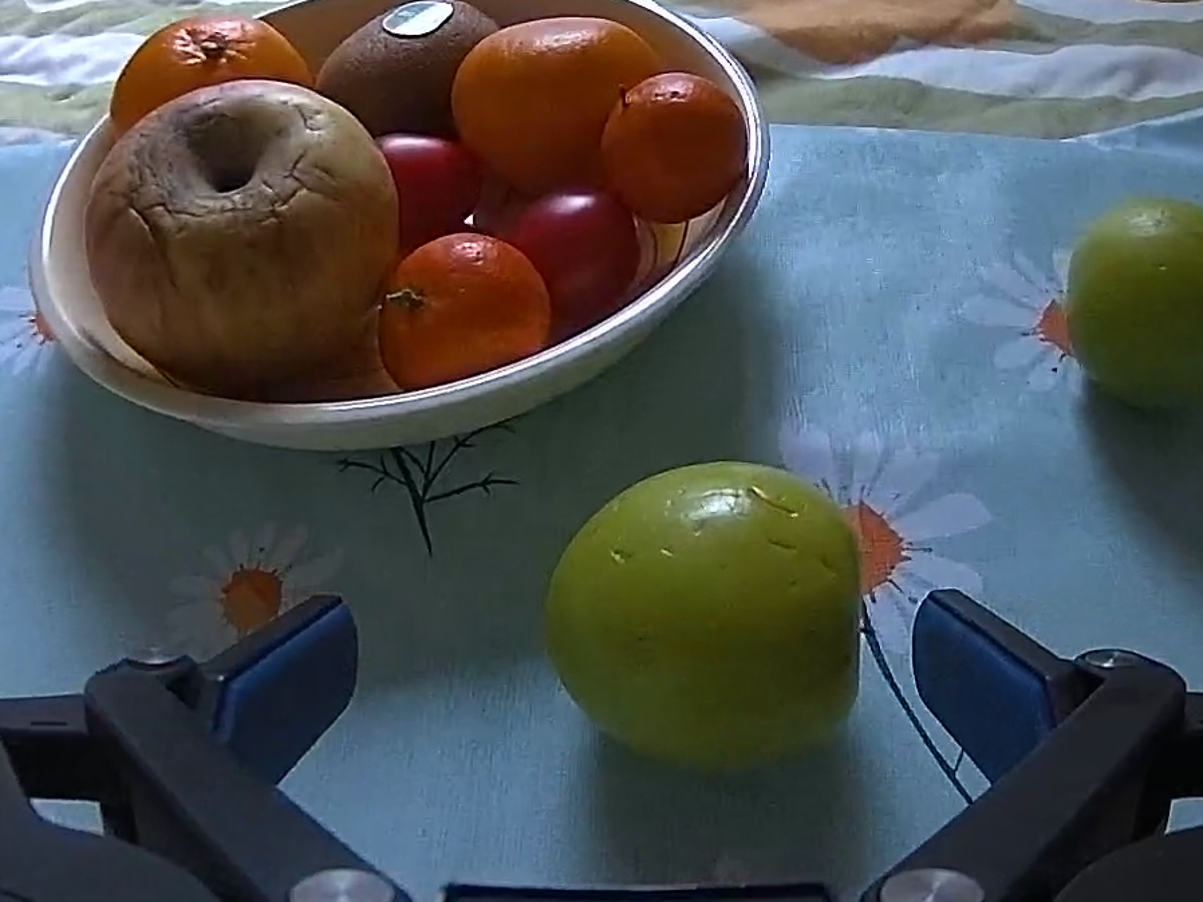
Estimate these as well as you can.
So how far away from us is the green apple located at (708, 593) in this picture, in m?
0.151
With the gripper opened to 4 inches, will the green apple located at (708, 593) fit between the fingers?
Yes.
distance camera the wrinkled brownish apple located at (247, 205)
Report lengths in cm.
19.0
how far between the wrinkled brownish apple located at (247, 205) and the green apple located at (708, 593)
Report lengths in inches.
4.7
